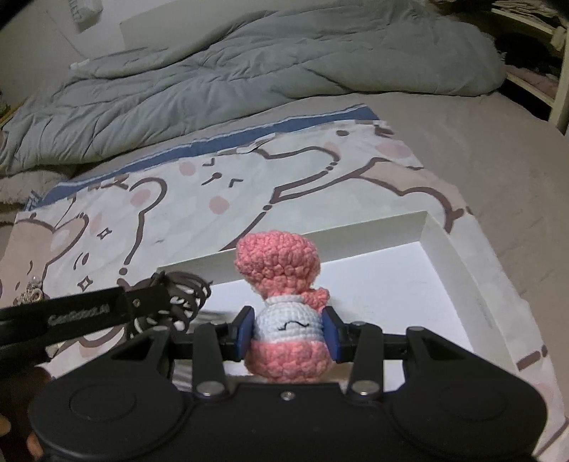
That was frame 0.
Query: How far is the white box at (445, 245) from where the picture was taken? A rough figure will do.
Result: 251 mm
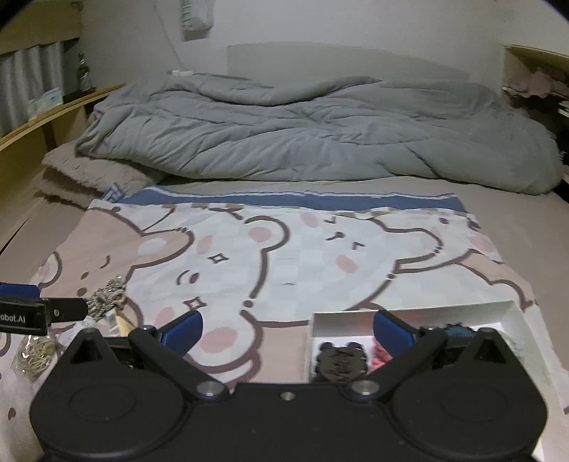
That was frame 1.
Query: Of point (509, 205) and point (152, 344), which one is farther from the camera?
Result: point (509, 205)
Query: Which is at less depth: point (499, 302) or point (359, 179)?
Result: point (499, 302)
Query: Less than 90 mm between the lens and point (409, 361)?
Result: yes
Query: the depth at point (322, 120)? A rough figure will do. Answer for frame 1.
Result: 818 mm
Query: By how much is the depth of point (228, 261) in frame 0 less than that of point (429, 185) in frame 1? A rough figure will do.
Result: 402 mm
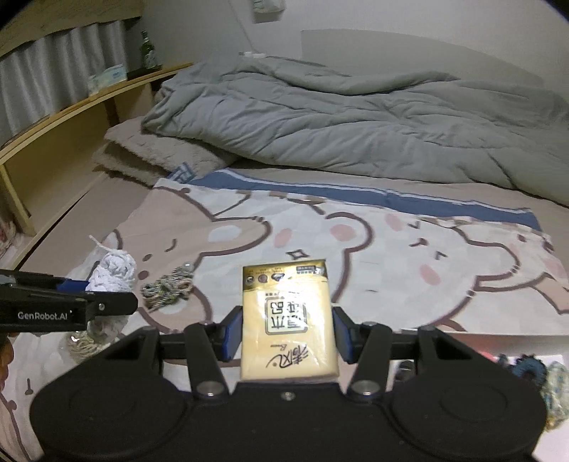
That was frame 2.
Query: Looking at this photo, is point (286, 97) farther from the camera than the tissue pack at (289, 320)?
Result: yes
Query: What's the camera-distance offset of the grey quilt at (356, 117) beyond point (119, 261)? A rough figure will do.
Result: 511 mm
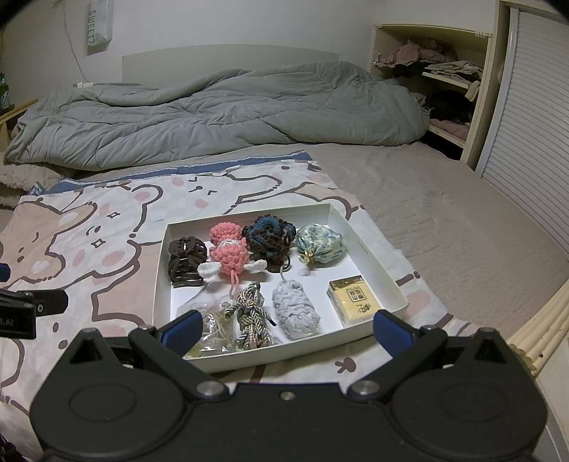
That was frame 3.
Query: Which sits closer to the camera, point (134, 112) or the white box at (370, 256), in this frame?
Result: the white box at (370, 256)
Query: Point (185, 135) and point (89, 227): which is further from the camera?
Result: point (185, 135)
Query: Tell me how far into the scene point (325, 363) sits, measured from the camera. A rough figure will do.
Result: 301 mm
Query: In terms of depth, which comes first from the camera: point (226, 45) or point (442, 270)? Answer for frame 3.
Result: point (442, 270)
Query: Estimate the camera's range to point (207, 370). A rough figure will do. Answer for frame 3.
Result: 261 mm
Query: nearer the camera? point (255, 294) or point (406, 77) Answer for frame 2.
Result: point (255, 294)
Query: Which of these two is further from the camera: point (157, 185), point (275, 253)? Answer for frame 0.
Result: point (157, 185)
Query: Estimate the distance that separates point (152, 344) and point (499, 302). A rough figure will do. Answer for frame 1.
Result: 418 mm
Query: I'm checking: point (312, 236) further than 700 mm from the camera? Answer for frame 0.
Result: no
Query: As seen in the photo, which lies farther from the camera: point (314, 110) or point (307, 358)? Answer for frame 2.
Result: point (314, 110)
